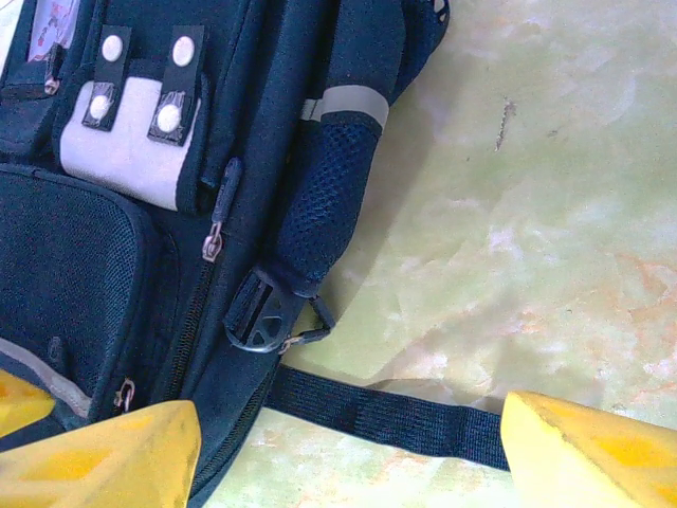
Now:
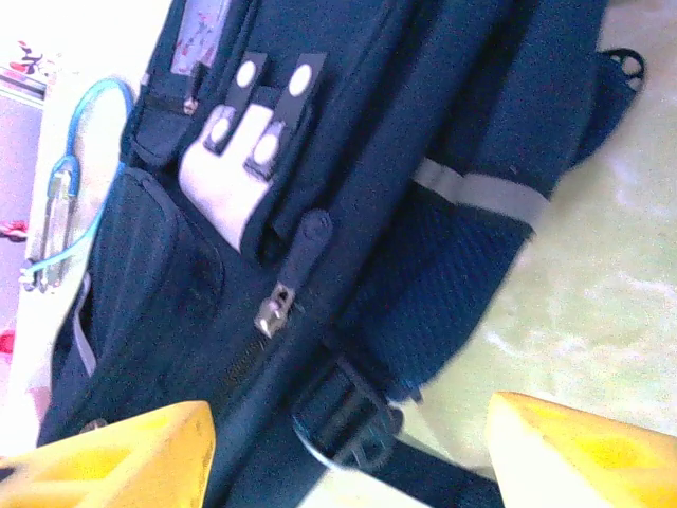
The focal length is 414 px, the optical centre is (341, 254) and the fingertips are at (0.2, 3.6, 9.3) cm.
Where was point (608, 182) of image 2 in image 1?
[426, 122]
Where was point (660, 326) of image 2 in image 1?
[473, 236]
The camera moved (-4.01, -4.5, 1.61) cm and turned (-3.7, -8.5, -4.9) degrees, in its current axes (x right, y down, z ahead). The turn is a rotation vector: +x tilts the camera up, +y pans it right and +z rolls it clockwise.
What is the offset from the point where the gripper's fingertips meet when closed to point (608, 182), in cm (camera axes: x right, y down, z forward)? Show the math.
In image 1: (426, 122)
Lens distortion: small
Without the rotation = (426, 122) rotated by (3.7, 8.5, 4.9) degrees = (509, 96)
Parallax in x = 509 - 608 = -99 px
Pixels from centre = 509 - 341 = 168 px
Depth = (focal length * move right - pixels from centre * move ahead) / parallax = (414 * (-4.01) - 168 * 1.61) / (-99) = (-1660.14 - 270.48) / (-99) = -1930.62 / (-99) = 19.5 cm
Right of the camera ≈ 12.8 cm
Down from the camera ≈ -3.4 cm
From the fingertips = (right, down, depth) - fingertips = (12.8, -3.4, 19.5) - (0.2, 3.6, 9.3) = (12.6, -7.0, 10.2) cm
Between the fingers? no
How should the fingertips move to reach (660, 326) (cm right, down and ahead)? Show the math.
In image 1: (473, 236)
Lens distortion: small
Without the rotation = (473, 236) rotated by (3.7, 8.5, 4.9) degrees = (548, 222)
Parallax in x = 548 - 660 = -112 px
Pixels from centre = 548 - 341 = 207 px
Depth = (focal length * move right - pixels from centre * move ahead) / parallax = (414 * (-4.01) - 207 * 1.61) / (-112) = (-1660.14 - 333.27) / (-112) = -1993.41 / (-112) = 17.8 cm
Right of the camera ≈ 13.9 cm
Down from the camera ≈ 3.1 cm
From the fingertips = (right, down, depth) - fingertips = (13.9, 3.1, 17.8) - (0.2, 3.6, 9.3) = (13.7, -0.5, 8.5) cm
Between the fingers? no
